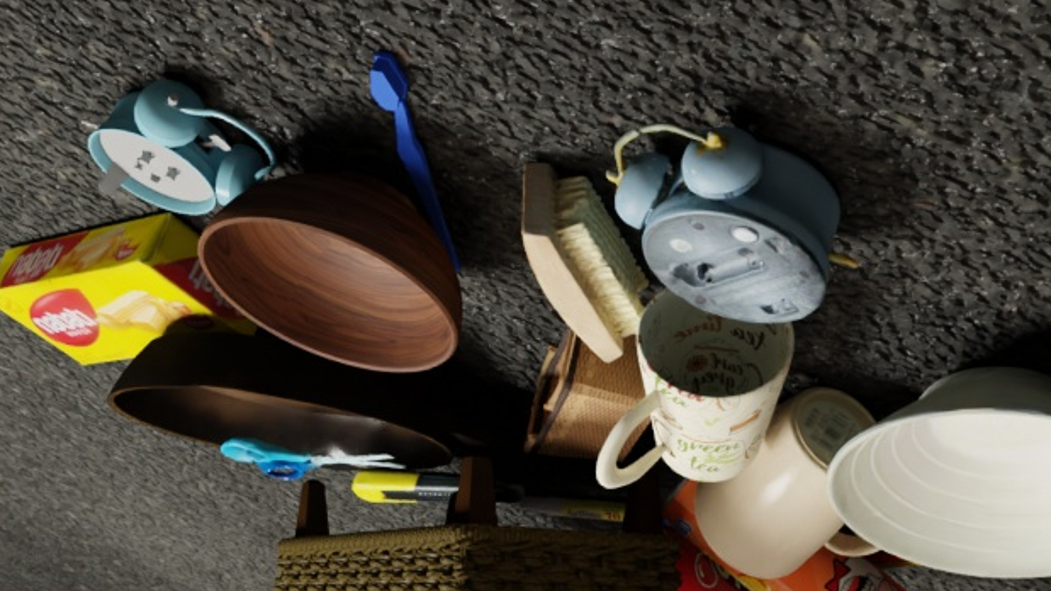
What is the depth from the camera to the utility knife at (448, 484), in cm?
120.4
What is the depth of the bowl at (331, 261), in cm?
85.3
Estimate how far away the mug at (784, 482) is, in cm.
91.0
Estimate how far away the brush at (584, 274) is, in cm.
80.8
